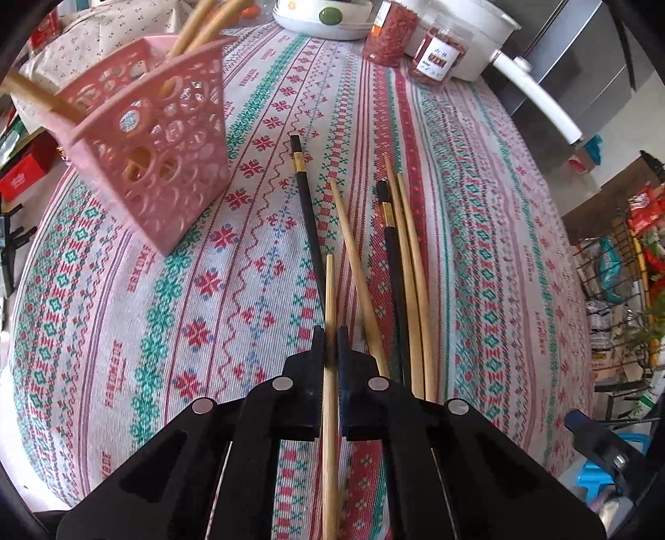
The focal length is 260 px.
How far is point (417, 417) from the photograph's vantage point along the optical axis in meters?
0.062

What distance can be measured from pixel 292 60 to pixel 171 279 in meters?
0.286

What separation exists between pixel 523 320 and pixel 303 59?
37.2 cm

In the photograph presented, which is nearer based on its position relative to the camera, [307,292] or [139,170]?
[139,170]

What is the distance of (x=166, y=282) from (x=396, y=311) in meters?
0.137

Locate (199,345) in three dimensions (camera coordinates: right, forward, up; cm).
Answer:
(-7.0, 11.8, -3.9)

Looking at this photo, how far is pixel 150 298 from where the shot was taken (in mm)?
119

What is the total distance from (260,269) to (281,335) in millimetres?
39

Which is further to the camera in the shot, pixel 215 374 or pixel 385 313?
pixel 385 313

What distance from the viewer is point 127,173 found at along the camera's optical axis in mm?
68

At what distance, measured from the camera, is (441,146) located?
227mm

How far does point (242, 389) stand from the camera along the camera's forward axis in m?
0.115

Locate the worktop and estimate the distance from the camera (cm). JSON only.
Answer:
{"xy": [124, 332], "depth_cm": 10.7}

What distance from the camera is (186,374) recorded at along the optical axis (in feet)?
0.362

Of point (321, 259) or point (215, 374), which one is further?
point (321, 259)

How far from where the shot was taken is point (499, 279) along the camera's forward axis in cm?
18.1

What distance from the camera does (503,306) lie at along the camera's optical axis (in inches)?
6.77

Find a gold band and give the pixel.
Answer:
(388, 215)

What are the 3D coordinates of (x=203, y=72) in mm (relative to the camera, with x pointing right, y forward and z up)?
(-52, 70, 81)
